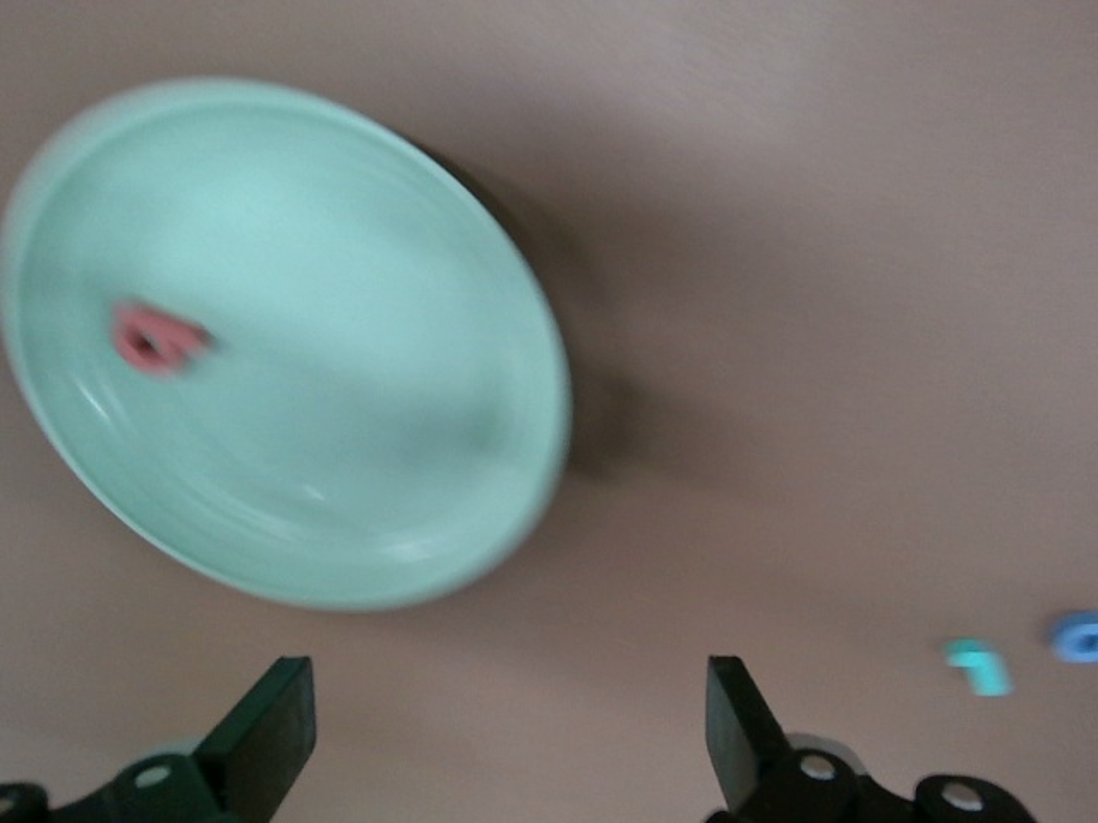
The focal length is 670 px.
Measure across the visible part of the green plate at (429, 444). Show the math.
True size ≈ 21.9 cm
Opposite edges: (56, 137), (509, 552)
Apparent size = √((509 - 56)² + (552 - 137)²) = 614 px
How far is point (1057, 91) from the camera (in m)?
0.204
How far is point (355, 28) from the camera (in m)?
0.208
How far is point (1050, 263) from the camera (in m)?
0.227
